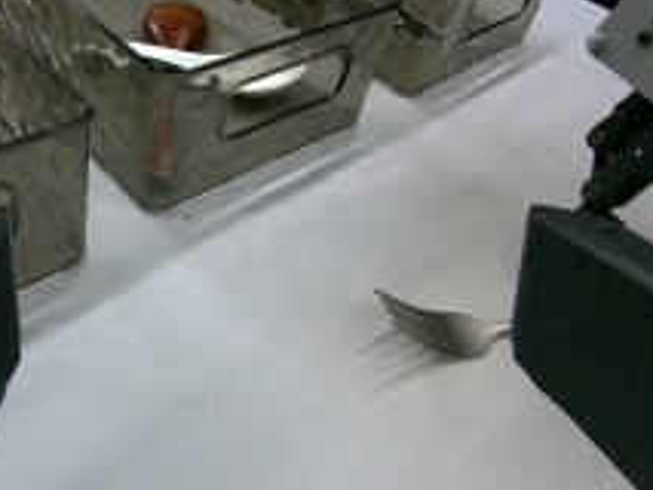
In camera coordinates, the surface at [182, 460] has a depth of 226 mm.
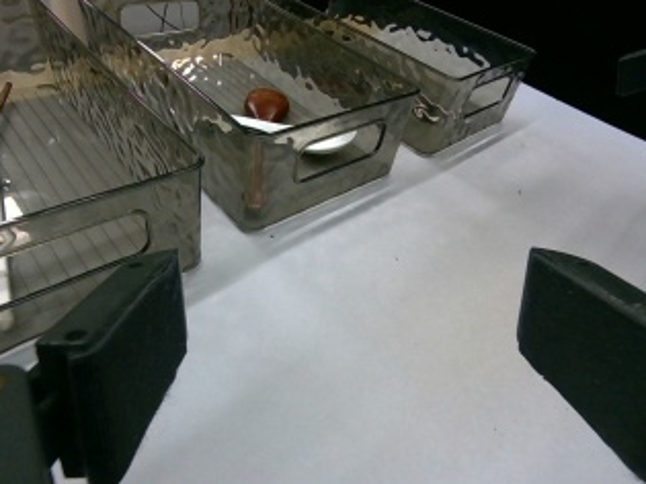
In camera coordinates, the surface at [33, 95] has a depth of 371 mm.
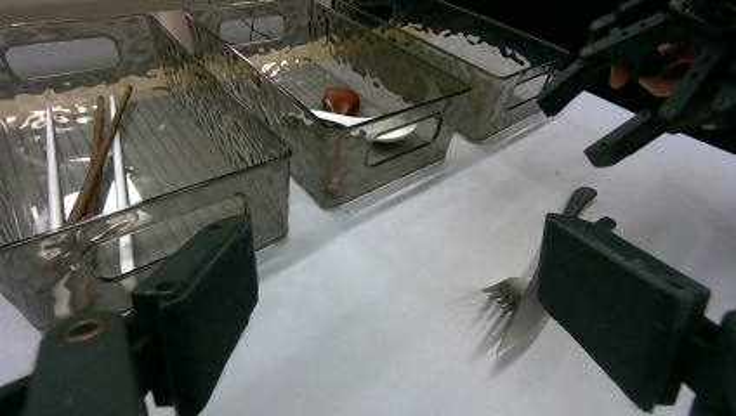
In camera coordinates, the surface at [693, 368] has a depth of 61 mm.
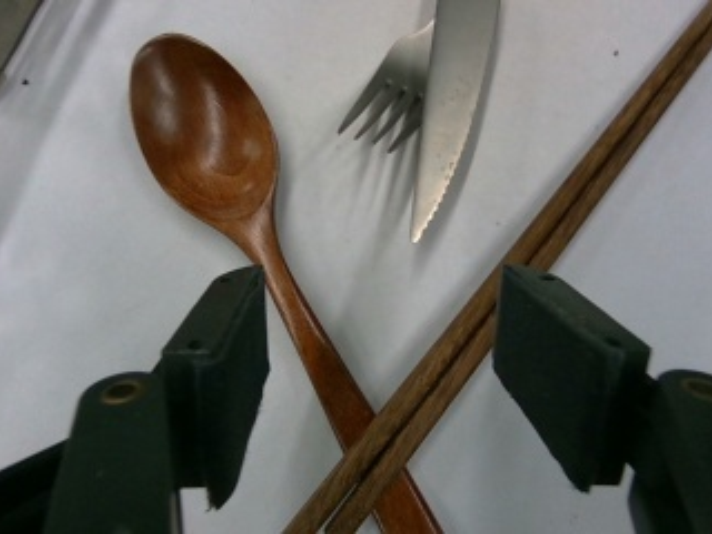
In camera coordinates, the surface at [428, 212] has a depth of 146 mm.
